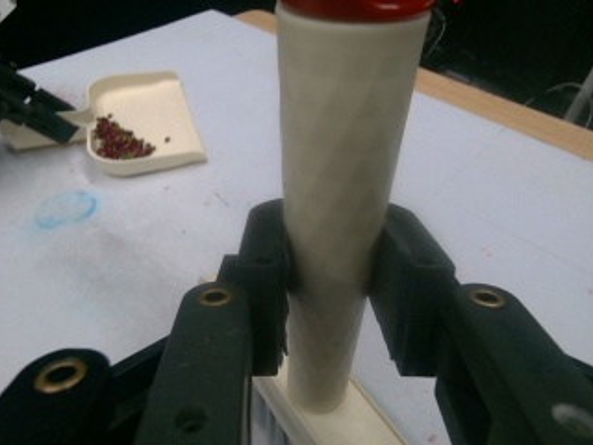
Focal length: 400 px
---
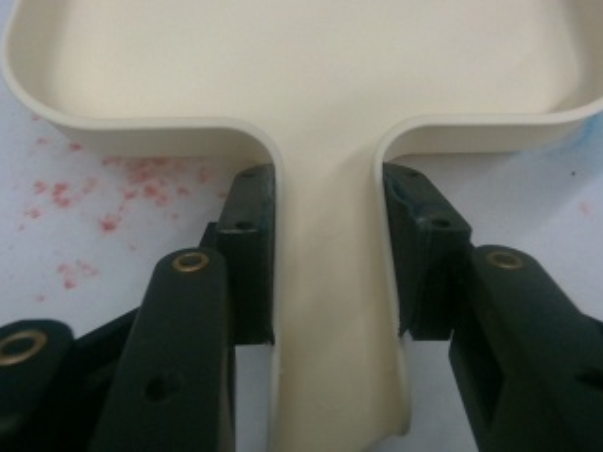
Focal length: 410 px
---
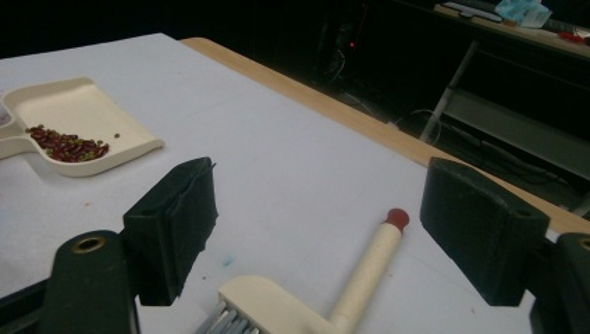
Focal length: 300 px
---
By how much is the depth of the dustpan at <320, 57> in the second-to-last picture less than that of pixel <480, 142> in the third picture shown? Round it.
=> 162 centimeters
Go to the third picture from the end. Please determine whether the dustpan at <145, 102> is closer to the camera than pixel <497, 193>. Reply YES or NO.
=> NO
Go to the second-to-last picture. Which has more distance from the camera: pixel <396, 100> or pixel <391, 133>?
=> Pixel <396, 100>
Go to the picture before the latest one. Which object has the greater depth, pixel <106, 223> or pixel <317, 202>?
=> Pixel <106, 223>
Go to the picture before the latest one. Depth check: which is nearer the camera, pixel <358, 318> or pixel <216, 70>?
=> Pixel <358, 318>
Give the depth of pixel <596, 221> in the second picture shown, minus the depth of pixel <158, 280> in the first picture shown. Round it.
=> -17 centimeters
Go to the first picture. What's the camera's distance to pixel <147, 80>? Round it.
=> 47 centimeters
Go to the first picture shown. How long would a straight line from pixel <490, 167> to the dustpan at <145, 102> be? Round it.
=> 37 centimeters
